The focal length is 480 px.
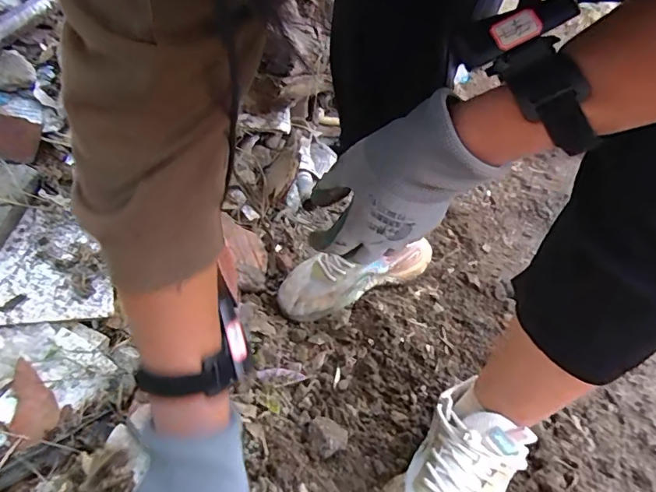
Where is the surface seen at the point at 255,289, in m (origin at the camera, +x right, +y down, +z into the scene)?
(-0.118, 0.065, 0.759)

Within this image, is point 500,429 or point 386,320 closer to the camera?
point 500,429

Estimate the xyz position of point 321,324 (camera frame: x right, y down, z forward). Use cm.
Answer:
(-1.4, 11.2, 72.9)

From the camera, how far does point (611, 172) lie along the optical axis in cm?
39.3

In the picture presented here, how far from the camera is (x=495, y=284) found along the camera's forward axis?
818 millimetres

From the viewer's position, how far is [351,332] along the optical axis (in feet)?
2.338

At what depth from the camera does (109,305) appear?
1.891 feet

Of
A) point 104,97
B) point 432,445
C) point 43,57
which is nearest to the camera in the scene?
point 104,97

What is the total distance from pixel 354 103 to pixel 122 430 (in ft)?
1.382

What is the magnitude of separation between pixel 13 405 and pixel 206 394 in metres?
0.275

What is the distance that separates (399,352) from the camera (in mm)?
705

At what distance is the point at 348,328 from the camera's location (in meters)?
0.716

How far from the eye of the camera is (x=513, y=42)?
31.2 centimetres

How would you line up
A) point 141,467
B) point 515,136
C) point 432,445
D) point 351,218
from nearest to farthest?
point 515,136 → point 351,218 → point 141,467 → point 432,445

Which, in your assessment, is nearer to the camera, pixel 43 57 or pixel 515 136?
pixel 515 136

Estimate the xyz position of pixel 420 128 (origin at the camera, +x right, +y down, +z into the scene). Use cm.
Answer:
(6.2, -8.2, 33.1)

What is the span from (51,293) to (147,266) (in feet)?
1.050

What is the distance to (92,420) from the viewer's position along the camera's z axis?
0.518 meters

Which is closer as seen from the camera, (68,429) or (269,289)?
(68,429)

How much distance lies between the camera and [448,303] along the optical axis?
2.557 ft

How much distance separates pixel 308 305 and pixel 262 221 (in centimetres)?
17.2

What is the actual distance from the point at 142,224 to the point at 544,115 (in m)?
0.259

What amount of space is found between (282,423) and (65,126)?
1.567 ft
